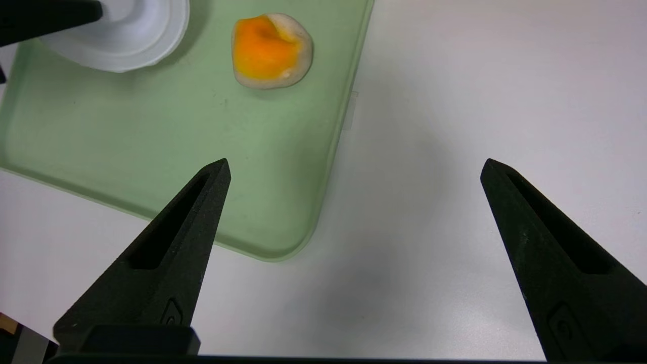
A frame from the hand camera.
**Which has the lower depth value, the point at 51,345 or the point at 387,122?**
the point at 387,122

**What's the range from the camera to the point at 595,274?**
0.072 m

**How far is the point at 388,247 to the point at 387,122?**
0.091 m

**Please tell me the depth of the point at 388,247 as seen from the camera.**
0.229 m

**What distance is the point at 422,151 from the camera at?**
0.230 m

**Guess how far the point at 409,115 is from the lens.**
0.236 m

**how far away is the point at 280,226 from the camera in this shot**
0.253 m

